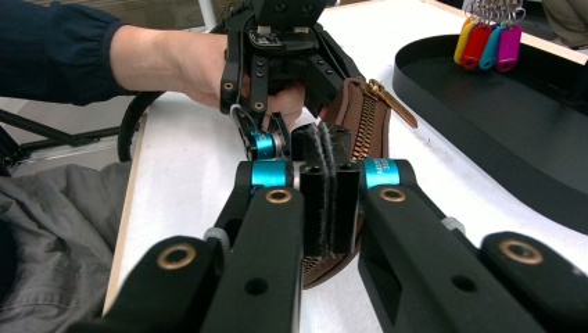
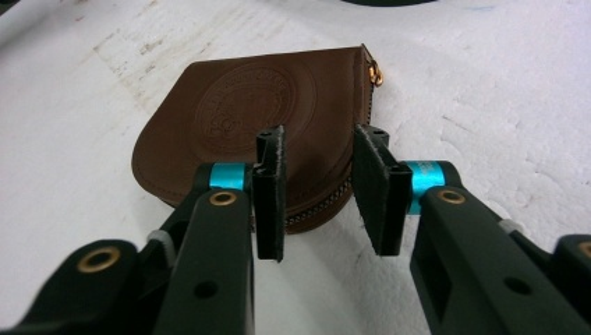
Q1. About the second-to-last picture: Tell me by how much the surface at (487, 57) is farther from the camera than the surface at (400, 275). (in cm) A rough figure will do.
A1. 27

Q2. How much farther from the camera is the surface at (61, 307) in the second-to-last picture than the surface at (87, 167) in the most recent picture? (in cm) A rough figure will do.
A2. 9

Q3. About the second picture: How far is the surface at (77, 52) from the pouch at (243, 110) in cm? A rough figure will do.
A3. 27

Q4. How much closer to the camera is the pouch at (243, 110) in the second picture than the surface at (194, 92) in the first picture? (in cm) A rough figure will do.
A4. 16

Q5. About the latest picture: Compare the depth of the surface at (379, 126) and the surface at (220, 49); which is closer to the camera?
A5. surface at (379, 126)

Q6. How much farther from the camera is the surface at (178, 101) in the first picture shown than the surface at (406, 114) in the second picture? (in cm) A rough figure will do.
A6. 24

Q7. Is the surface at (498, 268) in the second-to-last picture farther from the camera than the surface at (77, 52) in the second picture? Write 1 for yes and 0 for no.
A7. 0

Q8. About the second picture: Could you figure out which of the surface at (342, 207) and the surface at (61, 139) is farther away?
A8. surface at (61, 139)

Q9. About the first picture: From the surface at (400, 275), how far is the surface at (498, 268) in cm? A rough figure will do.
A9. 2

